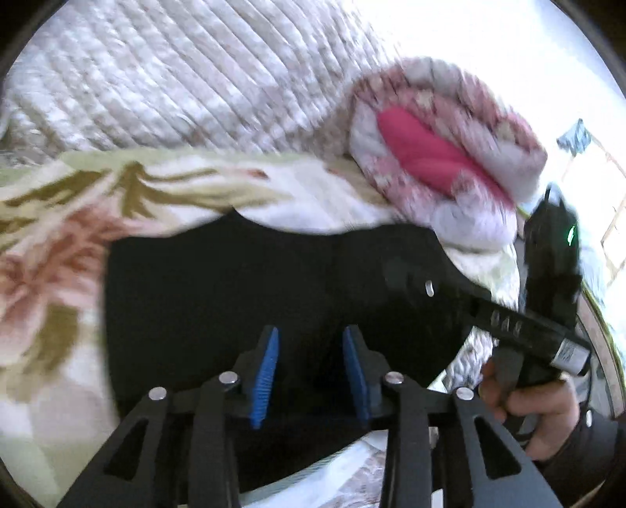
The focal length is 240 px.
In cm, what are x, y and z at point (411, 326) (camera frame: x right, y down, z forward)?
(9.9, 5.6, 21.4)

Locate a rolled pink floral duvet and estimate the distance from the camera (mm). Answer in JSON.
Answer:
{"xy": [438, 156], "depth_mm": 396}

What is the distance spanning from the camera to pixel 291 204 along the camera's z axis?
32.3cm

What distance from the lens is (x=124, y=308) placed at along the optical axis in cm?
13.5

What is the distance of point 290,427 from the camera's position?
12.7cm

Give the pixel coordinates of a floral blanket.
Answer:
(63, 242)

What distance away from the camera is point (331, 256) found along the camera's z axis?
0.827 feet

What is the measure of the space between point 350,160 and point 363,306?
0.496 metres

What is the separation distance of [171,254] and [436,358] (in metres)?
0.263

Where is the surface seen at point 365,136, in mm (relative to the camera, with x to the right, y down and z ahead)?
(140, -326, 519)

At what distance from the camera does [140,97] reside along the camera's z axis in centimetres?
26.4

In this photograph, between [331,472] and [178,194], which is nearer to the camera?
[331,472]

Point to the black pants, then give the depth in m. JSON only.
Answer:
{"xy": [243, 281], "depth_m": 0.194}

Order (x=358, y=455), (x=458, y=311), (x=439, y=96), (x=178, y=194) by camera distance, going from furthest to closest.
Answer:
(x=439, y=96), (x=178, y=194), (x=358, y=455), (x=458, y=311)

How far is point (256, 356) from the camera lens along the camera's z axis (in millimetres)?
95

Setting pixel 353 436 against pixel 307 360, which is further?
pixel 307 360

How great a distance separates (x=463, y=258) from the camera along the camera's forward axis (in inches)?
14.94

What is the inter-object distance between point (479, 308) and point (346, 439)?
4.56 inches

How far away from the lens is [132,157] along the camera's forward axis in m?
0.277

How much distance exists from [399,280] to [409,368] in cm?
8.6
